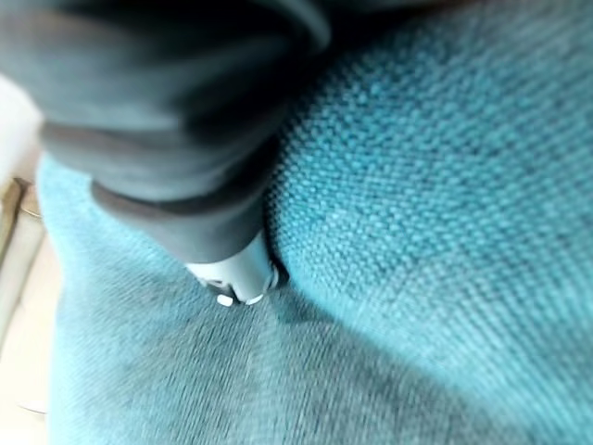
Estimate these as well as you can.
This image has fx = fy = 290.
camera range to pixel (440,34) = 0.061 metres
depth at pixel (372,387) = 0.095 metres
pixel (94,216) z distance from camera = 0.127 metres
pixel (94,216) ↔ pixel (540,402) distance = 0.163 metres
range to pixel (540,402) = 0.071 metres
